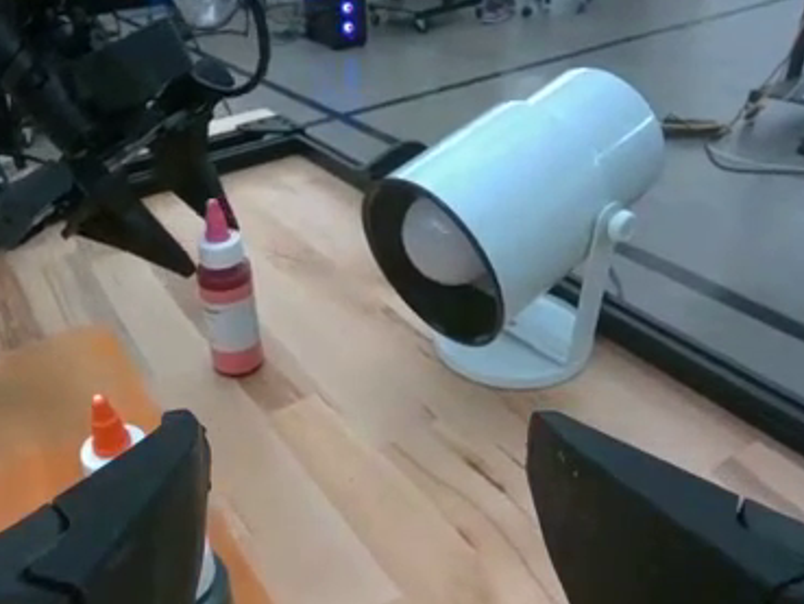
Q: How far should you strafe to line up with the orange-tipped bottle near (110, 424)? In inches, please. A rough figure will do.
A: It comes to 3 inches to the left.
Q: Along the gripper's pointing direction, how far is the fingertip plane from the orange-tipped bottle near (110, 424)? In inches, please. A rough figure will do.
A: 5 inches or so.
